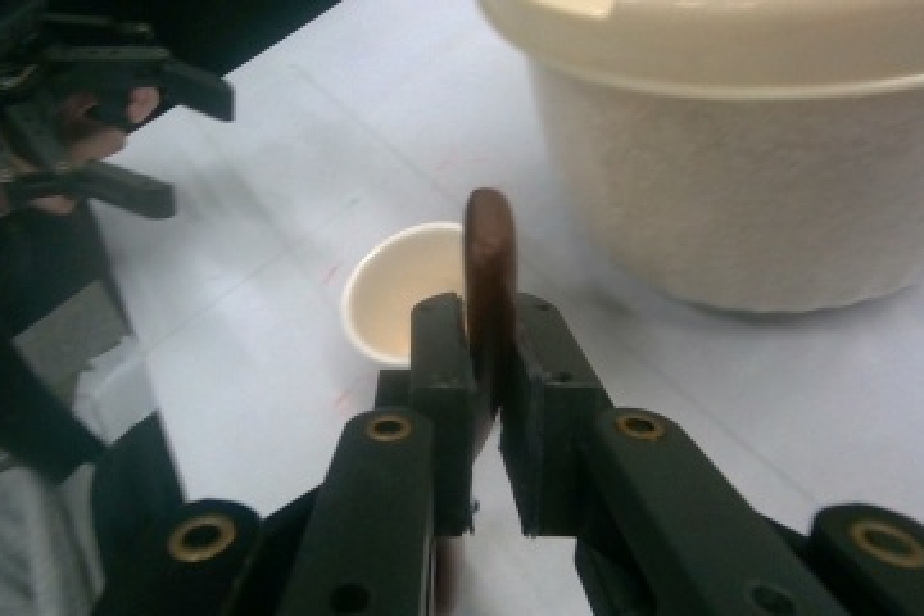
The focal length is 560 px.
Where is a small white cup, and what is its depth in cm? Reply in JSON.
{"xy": [409, 270], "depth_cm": 22.8}
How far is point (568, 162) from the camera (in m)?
0.211
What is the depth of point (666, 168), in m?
0.166
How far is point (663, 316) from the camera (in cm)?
24.1
